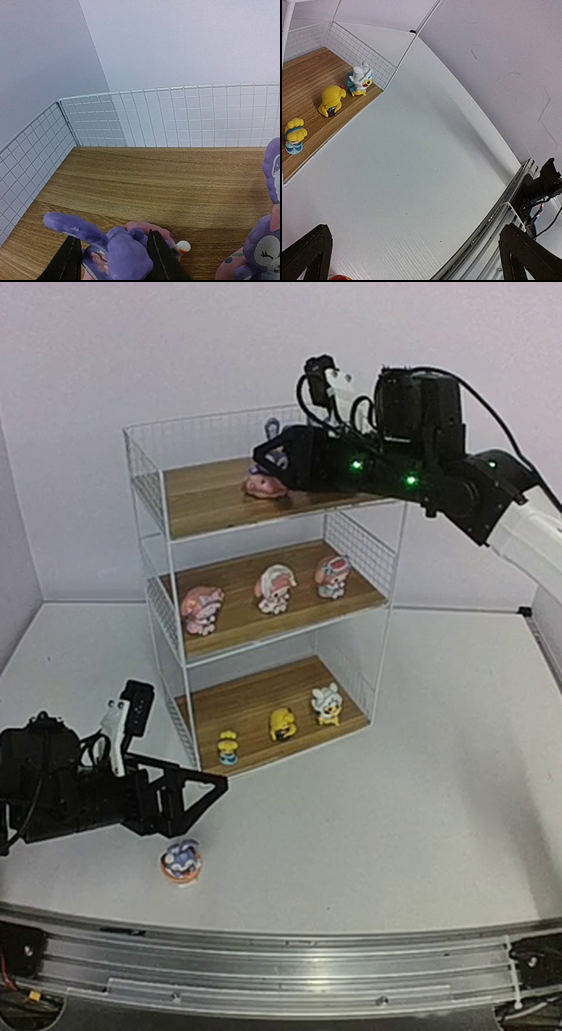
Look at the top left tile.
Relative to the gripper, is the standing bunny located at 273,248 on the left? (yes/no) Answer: No.
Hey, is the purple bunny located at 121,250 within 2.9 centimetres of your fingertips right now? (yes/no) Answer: Yes.
